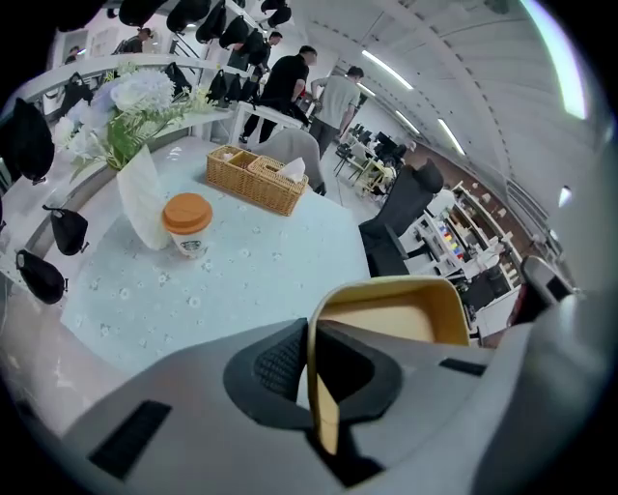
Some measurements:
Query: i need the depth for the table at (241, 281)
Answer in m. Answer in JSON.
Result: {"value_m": 0.293}
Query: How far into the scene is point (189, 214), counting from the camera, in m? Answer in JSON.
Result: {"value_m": 0.192}
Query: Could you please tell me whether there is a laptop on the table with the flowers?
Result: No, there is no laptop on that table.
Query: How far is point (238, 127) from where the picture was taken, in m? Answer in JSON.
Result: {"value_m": 1.119}
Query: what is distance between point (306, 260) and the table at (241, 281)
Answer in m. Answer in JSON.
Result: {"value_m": 0.179}
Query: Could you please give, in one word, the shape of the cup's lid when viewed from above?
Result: Round
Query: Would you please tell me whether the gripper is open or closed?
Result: Closed on an object
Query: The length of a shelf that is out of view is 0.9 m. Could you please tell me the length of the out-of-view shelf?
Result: The out-of-view shelf is 0.9 m long.
